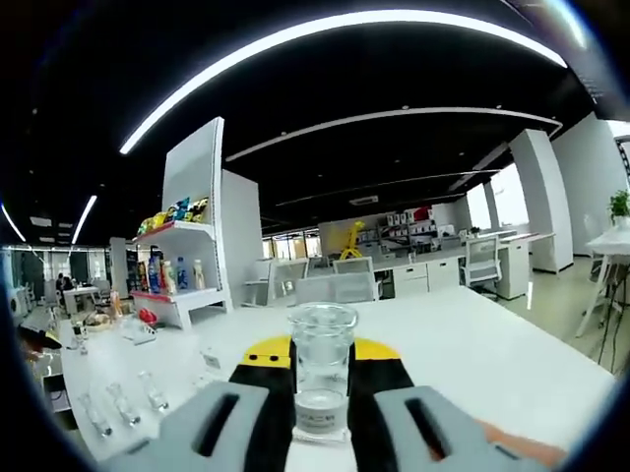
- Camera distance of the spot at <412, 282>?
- Around 2173 millimeters.
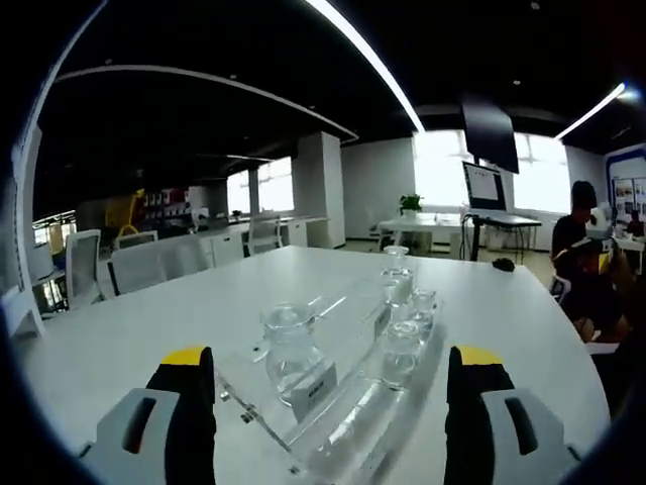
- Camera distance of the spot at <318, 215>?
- Around 4451 millimeters.
